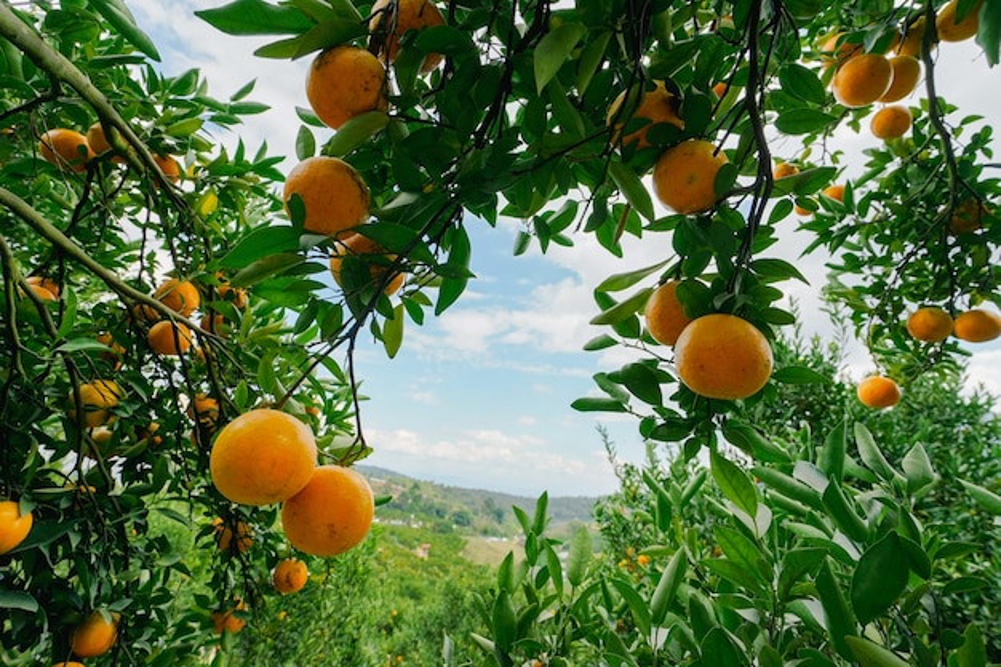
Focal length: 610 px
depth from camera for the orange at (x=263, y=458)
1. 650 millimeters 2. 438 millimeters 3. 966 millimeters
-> 2
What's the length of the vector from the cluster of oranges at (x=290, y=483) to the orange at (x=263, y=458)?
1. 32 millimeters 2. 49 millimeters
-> 1
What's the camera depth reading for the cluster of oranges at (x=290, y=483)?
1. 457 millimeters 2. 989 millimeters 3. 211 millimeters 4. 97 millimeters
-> 1
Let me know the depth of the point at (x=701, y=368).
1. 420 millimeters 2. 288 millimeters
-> 1
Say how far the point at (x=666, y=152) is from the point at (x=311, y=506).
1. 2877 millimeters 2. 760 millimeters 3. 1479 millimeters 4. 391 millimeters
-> 4
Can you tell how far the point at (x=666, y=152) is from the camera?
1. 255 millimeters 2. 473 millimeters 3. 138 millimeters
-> 2
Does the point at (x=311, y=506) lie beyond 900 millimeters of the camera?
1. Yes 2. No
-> 2
